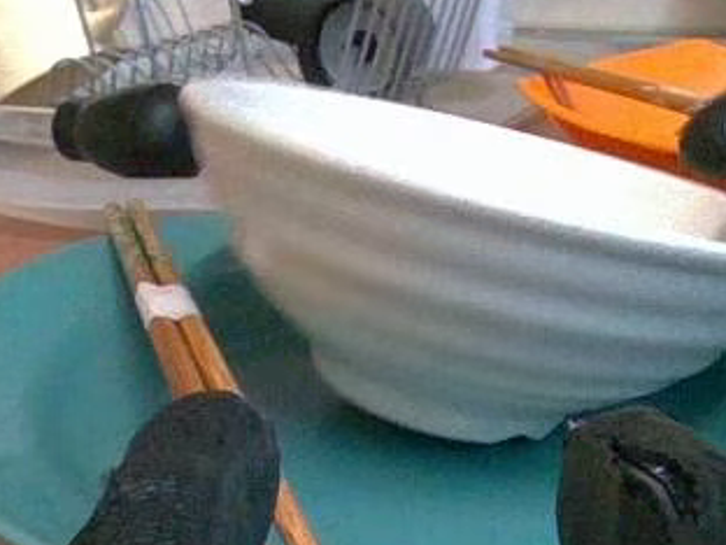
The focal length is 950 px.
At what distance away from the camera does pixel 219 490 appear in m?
0.08

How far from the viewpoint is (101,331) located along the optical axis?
0.868 feet

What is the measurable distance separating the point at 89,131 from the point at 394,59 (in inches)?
8.73

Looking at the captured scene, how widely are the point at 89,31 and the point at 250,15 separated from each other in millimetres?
156

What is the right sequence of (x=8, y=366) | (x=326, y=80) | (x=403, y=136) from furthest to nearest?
(x=326, y=80) → (x=403, y=136) → (x=8, y=366)

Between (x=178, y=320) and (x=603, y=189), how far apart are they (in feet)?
0.49

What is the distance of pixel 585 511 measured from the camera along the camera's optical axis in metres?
0.09

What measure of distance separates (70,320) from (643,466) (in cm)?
21.0

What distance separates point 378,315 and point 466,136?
13.1cm

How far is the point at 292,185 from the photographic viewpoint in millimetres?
186

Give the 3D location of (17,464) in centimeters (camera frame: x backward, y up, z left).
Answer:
(-18.8, -4.0, 7.1)

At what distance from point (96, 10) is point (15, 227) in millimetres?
144

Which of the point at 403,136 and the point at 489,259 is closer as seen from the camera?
the point at 489,259

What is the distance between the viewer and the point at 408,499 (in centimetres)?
21.5

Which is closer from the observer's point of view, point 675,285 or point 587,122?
point 675,285

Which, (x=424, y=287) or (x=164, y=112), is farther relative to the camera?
(x=164, y=112)

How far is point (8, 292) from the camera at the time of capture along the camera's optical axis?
264 mm

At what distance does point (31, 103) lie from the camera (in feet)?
1.77

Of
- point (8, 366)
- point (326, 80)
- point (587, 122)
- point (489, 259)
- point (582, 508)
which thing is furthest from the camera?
point (326, 80)

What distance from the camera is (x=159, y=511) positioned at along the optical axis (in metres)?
0.07

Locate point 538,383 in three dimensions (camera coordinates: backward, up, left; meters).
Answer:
(-0.199, -0.024, -0.037)

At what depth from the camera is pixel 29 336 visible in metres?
0.25

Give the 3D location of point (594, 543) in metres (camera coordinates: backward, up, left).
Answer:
(-0.090, -0.026, -0.022)
